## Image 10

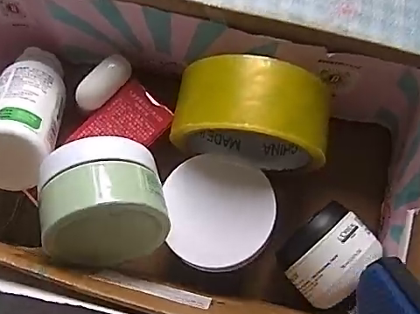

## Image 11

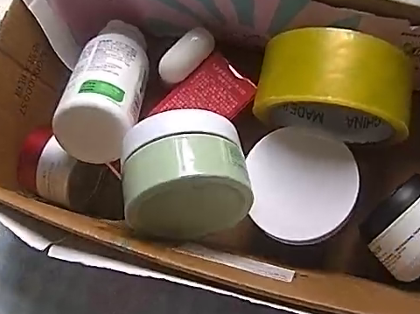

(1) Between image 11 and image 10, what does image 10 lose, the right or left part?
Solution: left
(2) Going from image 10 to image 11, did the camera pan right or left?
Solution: left
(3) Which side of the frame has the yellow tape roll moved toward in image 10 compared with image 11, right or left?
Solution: left
